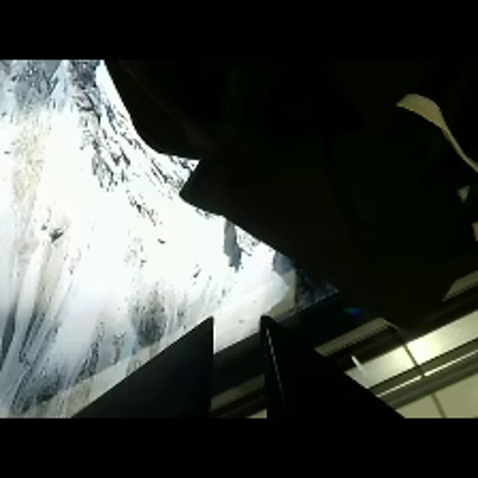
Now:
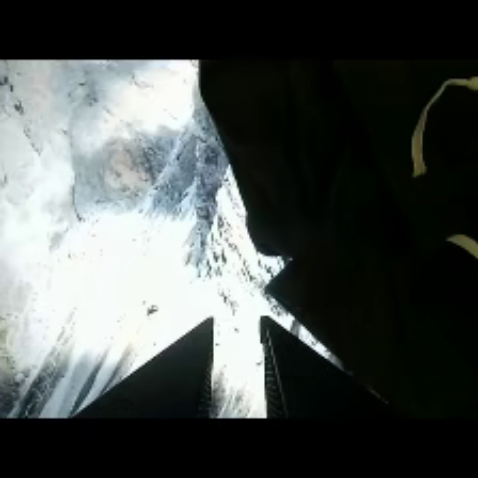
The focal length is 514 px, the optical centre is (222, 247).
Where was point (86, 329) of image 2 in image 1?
out of view
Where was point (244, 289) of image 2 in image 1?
[159, 192]
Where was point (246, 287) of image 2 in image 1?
[161, 189]
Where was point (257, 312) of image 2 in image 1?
[181, 217]
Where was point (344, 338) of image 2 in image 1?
[287, 236]
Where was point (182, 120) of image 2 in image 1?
out of view
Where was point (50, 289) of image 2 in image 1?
out of view
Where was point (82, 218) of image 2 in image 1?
out of view
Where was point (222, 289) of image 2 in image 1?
[134, 196]
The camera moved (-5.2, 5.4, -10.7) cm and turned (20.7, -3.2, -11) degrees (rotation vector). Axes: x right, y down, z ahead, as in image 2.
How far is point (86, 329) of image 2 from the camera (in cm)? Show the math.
Same point in image 1: out of view, so can't triangulate
Depth ~ 52.6 cm
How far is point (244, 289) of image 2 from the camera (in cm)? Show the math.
Same point in image 1: (159, 192)
Lens distortion: small
Corrected for the turn = (159, 192) rotated by (-20.7, 3.2, 11) degrees = (181, 371)
Parallax in y = 371 - 289 = 82 px
Pixels from centre = 371 - 247 = 124 px
Depth = (focal length * move down - pixels from centre * move ahead) / parallax = (514 * 5.4 - 124 * (-10.7)) / 82 = (2775.6 - (-1326.8)) / 82 = 4102.4 / 82 = 50.0 cm
